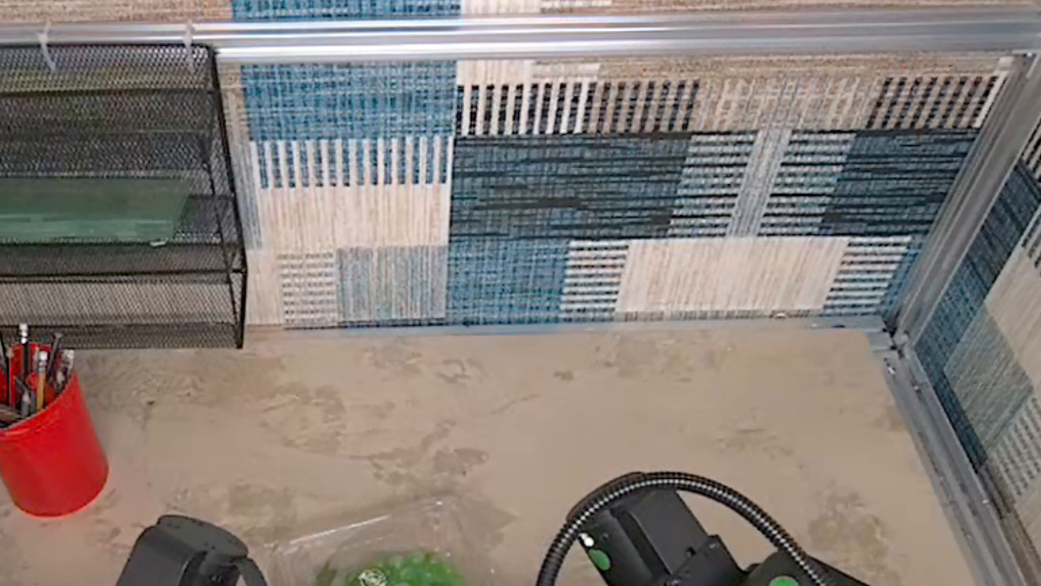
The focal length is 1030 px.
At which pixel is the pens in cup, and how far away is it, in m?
(20, 380), 1.011 m
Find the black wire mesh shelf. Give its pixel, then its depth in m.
(16, 187), 1.092 m
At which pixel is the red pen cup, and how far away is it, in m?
(31, 416), 0.972 m
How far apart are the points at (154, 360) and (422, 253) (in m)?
0.34
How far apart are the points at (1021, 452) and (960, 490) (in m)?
0.08
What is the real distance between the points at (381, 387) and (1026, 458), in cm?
68.1
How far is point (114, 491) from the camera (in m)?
1.09
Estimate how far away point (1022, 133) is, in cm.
103.8
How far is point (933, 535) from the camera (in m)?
1.05
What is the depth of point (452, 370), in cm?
120.0
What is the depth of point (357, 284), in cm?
122.3
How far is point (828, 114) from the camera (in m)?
1.06
